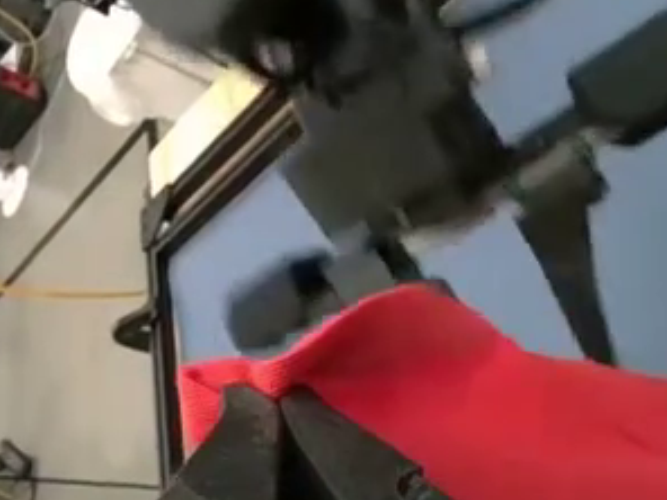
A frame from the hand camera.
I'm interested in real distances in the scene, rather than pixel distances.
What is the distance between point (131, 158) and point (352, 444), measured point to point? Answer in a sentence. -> The direct distance between point (131, 158) and point (352, 444) works out to 119.2 inches.
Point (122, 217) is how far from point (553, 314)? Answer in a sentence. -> Point (553, 314) and point (122, 217) sit about 102.9 inches from each other.
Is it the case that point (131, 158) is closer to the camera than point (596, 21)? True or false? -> false
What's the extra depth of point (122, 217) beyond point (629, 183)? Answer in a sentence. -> The distance from the camera to point (122, 217) exceeds that to point (629, 183) by 95.3 inches.
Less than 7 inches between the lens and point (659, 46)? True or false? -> false
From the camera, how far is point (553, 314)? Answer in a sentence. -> The distance from the camera to point (553, 314) is 18.7 inches.
